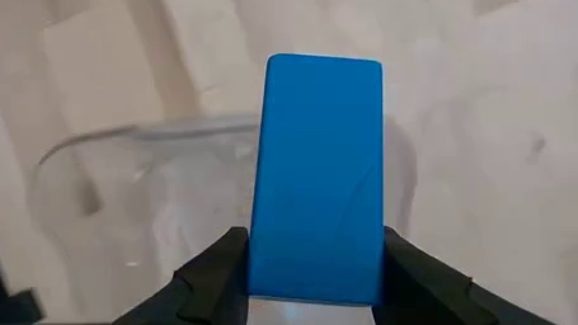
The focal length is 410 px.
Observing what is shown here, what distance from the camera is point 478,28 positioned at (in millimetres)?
266

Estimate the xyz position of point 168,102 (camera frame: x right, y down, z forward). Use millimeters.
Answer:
(-82, -41, 277)

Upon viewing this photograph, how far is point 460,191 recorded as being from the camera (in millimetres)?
273

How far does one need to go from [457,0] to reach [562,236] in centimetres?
16.8

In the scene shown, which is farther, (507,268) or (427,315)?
(507,268)

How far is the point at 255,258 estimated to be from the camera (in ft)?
0.277

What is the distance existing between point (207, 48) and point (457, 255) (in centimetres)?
21.6

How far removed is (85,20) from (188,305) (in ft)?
0.895

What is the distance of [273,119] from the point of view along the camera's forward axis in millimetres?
95

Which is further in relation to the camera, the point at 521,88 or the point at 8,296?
the point at 8,296

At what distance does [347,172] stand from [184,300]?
0.044 metres

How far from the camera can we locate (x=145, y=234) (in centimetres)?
28.3

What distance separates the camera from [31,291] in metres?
0.289

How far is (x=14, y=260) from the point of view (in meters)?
0.288

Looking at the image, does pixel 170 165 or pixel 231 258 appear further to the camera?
pixel 170 165

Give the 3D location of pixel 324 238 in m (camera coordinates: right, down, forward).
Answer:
(0.007, 0.016, 0.086)

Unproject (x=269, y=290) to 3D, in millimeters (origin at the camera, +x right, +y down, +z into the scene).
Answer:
(-4, 26, 83)

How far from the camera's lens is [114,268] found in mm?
285

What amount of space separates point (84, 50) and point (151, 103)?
5.9cm

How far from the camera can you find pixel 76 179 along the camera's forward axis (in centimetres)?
28.3

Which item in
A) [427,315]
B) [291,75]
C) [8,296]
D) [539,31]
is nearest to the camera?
[427,315]

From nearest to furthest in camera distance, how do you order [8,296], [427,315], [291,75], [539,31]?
[427,315]
[291,75]
[539,31]
[8,296]

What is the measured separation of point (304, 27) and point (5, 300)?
0.287 metres
